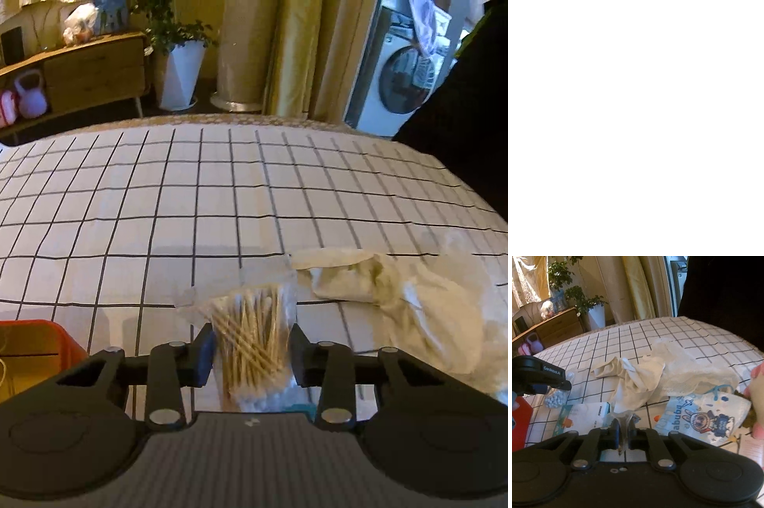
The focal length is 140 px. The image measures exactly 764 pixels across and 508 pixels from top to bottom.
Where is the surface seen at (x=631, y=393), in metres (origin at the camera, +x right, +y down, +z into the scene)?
(-0.010, 0.019, 0.241)

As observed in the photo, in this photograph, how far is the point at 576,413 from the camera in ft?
0.665

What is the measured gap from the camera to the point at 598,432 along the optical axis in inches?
3.44

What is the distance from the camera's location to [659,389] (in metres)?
0.208

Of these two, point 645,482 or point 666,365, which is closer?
point 645,482

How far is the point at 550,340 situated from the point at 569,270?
87.9 cm

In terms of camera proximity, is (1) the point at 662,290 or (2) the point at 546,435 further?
(1) the point at 662,290

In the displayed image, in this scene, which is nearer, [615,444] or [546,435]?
[615,444]

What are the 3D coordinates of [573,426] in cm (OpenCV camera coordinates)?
(-9.2, 6.4, 18.5)

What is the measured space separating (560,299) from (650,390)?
5.873 ft

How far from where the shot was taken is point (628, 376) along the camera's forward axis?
261 millimetres

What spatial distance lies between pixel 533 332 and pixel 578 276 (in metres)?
0.841

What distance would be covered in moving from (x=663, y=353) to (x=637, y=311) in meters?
1.314

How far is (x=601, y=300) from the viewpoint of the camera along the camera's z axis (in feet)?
4.686

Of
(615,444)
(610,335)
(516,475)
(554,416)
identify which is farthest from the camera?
(610,335)

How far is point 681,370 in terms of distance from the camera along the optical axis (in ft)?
0.725

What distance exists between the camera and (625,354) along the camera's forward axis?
0.347 metres

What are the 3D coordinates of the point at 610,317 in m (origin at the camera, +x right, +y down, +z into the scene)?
(-0.338, -0.845, 1.724)

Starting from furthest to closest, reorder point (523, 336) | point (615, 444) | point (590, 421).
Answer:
point (523, 336), point (590, 421), point (615, 444)

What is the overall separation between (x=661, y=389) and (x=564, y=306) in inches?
70.82

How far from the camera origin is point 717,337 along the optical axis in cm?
34.8

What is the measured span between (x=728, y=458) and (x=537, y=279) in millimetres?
2022

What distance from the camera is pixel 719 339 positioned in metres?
0.337
